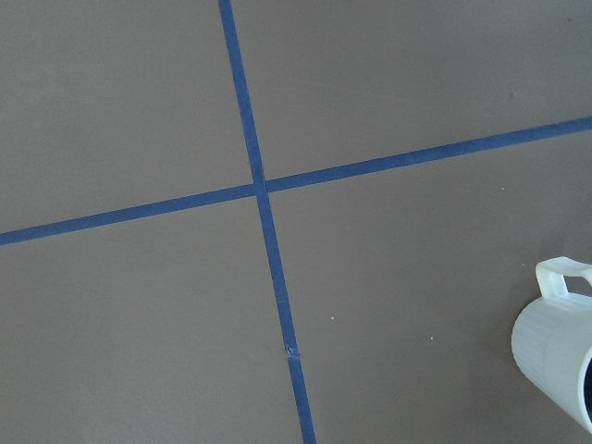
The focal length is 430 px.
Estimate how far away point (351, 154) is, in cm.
34.3
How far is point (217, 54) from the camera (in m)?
0.349
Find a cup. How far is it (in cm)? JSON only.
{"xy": [551, 333], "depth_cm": 28.3}
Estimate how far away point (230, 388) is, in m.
0.350
